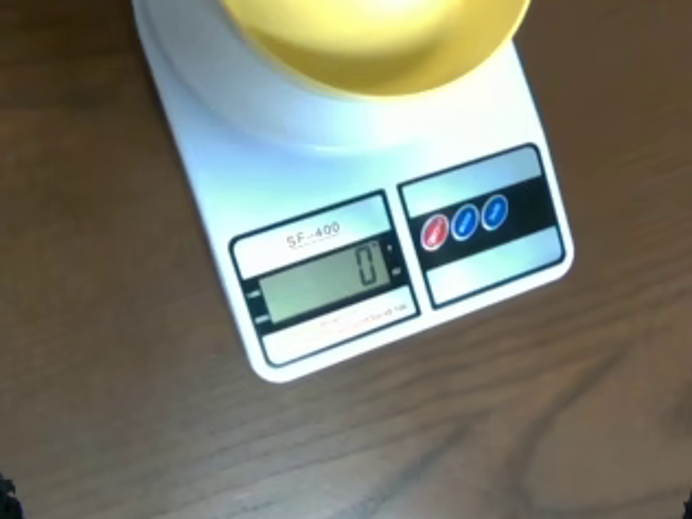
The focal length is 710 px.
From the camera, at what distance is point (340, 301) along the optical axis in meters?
0.292

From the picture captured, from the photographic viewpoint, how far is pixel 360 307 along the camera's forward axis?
294 millimetres

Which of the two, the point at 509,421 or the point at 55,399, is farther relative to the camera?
the point at 509,421

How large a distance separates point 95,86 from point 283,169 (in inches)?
3.41

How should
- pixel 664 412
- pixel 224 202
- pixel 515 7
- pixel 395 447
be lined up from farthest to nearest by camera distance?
pixel 664 412 > pixel 395 447 > pixel 224 202 > pixel 515 7

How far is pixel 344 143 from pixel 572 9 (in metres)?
0.155

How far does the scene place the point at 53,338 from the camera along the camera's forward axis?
284mm

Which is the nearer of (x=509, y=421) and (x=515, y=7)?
(x=515, y=7)

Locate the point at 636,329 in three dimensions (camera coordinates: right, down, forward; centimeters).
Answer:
(14.0, 3.4, 33.9)

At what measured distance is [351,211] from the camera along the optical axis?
0.955 feet

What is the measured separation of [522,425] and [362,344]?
89 millimetres

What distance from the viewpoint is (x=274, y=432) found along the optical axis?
0.983 feet

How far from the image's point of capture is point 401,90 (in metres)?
0.244

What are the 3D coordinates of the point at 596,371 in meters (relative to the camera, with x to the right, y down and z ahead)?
(0.118, 0.053, 0.333)

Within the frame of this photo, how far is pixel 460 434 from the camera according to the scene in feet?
1.040

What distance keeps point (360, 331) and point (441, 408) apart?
56mm

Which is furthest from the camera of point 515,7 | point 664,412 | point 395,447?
point 664,412

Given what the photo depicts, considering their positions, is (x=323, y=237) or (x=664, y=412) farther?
(x=664, y=412)

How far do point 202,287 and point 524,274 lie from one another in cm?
13.9

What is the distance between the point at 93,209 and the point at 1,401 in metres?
0.083

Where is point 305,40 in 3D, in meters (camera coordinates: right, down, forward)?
(-0.015, -0.083, 0.270)

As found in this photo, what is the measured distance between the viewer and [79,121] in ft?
0.955

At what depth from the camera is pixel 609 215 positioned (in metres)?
0.340
